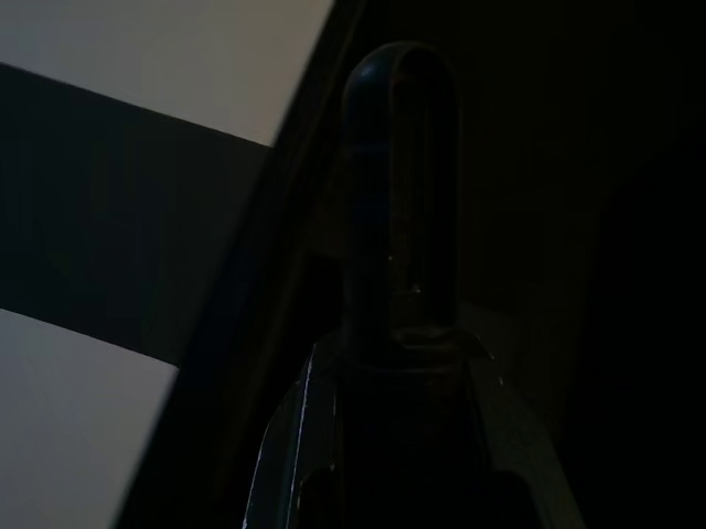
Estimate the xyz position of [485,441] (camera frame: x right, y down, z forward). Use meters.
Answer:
(0.021, 0.029, 0.068)

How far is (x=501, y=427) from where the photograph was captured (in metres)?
0.07

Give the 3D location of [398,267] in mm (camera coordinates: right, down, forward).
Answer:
(9, 2, 79)

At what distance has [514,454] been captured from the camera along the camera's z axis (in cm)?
6.6

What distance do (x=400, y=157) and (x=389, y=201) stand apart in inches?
0.41

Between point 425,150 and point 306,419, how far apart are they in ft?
0.16

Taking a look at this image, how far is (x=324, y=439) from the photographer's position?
69 mm

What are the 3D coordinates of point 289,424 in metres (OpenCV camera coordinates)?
(-0.009, 0.027, 0.071)

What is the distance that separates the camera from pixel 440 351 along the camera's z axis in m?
0.08

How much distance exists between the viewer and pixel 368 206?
0.226 ft

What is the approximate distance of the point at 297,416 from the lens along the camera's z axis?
0.239 ft

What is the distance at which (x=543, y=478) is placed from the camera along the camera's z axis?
62 millimetres

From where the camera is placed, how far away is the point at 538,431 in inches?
2.71

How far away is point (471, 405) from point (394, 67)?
2.20 inches

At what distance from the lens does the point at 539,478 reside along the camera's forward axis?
0.205 feet
